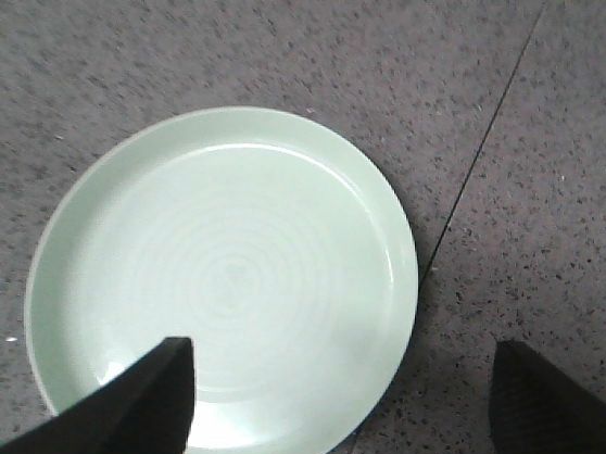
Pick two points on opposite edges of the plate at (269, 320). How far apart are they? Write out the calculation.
Real size ≈ 19.2 cm
Endpoints: (68, 192), (383, 392)
Apparent size = √((383 − 68)² + (392 − 192)²) = 373 px
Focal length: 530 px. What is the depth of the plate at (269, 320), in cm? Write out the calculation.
Depth = focal length × real size ÷ apparent size = 530 × 19.2 ÷ 373 = 27.3 cm
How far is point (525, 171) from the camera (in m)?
0.291
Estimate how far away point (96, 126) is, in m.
0.312
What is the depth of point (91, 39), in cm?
33.0
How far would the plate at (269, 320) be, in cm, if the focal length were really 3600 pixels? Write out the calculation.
Depth = focal length × real size ÷ apparent size = 3600 × 19.2 ÷ 373 = 185.3 cm
